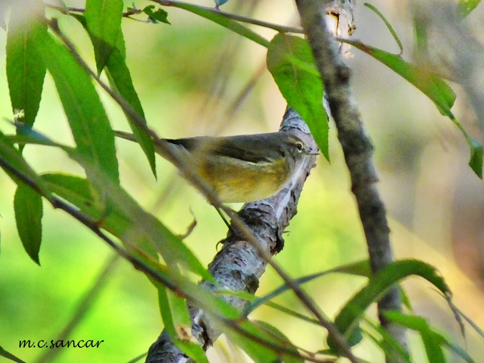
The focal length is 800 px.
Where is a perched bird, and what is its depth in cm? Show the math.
Position in the image: (242, 162)
Opposite edges: (115, 133), (317, 153)
Size in the image = sqrt((317 - 115)**2 + (153 - 133)**2) = 203 px
Real size ~ 11.0 cm
Depth = focal length * real size / size in the image = 800 * 11.0 / 203 = 43.3 cm
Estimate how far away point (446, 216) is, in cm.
49.3
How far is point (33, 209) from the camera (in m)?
0.280
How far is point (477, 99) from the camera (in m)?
0.215
